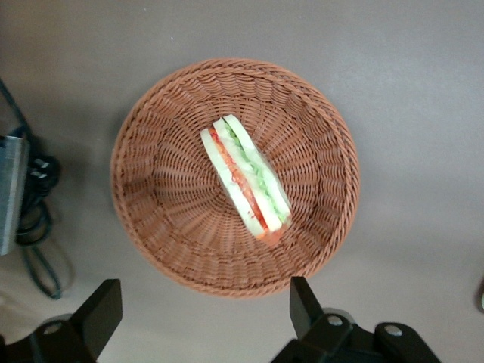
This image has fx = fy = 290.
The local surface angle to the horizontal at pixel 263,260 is 56 degrees.
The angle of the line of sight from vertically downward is 16 degrees.
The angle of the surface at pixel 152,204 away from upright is 30 degrees.
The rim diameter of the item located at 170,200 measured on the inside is 27.3 centimetres.
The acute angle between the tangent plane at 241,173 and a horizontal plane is 45 degrees.
